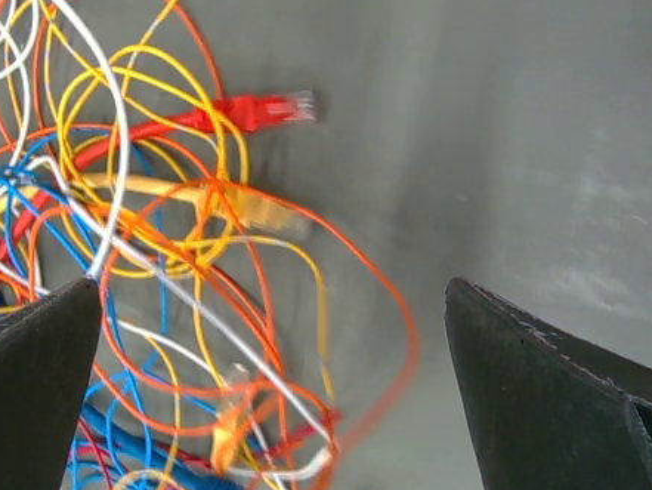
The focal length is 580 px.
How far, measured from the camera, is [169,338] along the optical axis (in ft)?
0.77

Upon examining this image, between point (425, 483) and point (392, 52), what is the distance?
6.36 inches

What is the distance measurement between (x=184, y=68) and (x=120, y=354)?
0.12 meters

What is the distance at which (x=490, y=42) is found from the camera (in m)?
0.20

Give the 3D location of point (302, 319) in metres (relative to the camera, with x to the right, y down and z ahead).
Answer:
(-0.009, 0.028, 0.226)

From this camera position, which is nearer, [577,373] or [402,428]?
[577,373]

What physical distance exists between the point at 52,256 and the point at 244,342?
9.3 centimetres

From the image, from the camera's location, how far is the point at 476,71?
7.81 inches

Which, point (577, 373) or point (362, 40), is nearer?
point (577, 373)

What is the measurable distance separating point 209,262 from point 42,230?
80 mm

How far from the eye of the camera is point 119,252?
0.748 feet

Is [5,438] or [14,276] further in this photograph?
[14,276]

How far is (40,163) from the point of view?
0.22 m

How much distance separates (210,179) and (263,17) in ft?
0.21

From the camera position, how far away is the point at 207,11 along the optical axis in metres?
0.21

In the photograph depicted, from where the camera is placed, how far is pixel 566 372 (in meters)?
0.09

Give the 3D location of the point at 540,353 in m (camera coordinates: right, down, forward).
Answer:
(0.036, 0.018, 0.100)

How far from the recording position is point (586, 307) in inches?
8.10

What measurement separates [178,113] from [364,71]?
73 millimetres

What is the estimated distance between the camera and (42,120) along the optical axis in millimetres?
232

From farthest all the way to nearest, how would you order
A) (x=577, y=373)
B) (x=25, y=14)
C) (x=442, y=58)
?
(x=25, y=14) > (x=442, y=58) > (x=577, y=373)

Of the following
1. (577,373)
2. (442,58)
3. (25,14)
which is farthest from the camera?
(25,14)

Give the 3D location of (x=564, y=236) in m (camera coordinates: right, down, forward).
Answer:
(0.081, -0.003, 0.203)
